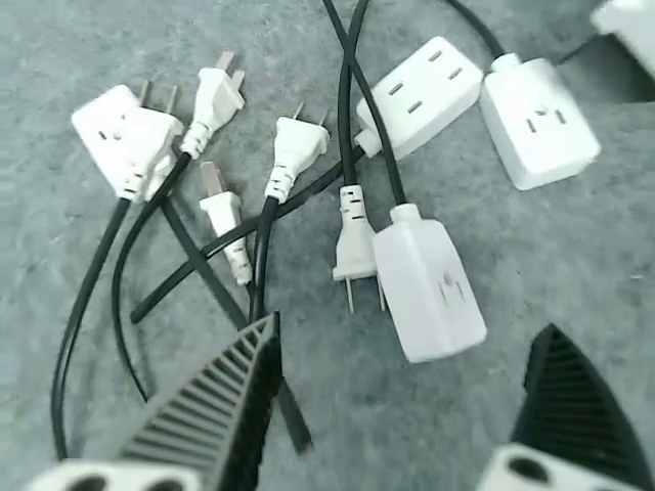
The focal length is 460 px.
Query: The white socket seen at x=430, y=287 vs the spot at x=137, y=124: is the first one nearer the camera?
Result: yes
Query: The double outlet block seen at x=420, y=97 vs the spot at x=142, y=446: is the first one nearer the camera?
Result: no
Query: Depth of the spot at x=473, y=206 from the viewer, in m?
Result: 0.199 m
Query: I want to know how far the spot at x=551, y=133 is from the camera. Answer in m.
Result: 0.182 m
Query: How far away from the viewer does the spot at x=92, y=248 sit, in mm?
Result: 218 mm
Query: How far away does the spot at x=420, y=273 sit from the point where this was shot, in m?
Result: 0.167 m
